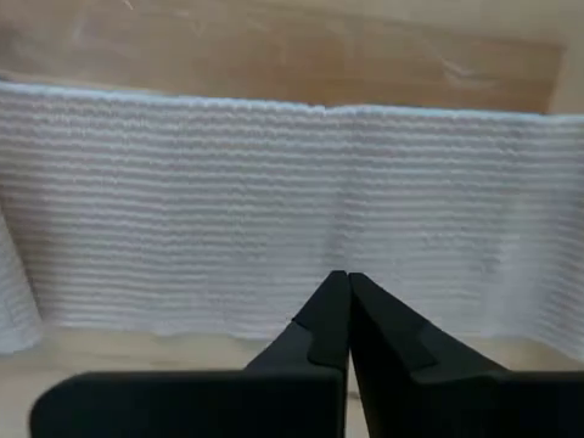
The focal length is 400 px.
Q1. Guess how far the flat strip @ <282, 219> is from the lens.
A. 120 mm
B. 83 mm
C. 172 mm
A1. A

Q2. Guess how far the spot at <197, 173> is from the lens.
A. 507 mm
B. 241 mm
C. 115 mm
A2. C

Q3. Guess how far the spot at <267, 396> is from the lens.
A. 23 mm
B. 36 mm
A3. B

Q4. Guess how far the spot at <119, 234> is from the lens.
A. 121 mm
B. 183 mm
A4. A

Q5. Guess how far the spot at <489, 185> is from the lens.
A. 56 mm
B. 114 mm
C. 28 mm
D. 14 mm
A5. B

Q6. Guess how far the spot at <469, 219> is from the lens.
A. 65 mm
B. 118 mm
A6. B

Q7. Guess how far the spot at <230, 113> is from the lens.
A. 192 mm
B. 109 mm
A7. B

